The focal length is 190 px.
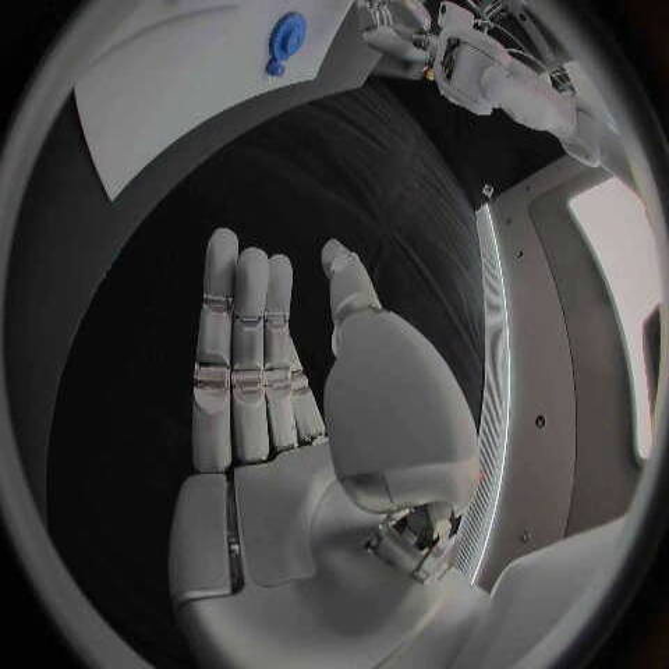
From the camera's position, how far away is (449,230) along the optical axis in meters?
1.48

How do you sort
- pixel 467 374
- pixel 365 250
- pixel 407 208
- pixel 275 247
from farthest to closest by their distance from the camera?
pixel 467 374
pixel 407 208
pixel 365 250
pixel 275 247

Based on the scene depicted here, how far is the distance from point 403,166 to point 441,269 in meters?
0.72

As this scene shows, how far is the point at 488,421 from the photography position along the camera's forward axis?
1.44m

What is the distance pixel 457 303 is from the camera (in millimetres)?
1387

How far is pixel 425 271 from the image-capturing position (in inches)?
45.48

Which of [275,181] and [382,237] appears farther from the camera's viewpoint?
[382,237]

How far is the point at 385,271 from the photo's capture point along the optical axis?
36.96 inches

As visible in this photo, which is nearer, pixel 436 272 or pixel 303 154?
pixel 303 154

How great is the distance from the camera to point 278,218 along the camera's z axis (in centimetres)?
65.5

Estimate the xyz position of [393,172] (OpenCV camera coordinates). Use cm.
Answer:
(45.4, -91.9, 110.9)

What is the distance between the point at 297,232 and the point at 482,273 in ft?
8.01

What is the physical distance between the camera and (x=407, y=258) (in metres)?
1.06

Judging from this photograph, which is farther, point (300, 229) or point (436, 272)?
point (436, 272)

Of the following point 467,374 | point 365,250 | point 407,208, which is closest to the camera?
point 365,250

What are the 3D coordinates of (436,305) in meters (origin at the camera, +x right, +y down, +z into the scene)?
(0.745, -0.155, 1.183)

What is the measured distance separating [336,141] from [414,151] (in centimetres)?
105.4

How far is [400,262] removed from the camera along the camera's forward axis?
1.01 meters

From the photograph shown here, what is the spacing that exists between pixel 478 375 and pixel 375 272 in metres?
1.54

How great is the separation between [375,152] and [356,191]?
0.44m

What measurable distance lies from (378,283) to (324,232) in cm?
33.5

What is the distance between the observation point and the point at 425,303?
1111 mm

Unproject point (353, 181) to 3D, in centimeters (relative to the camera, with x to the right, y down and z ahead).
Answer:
(12.7, -65.3, 88.5)
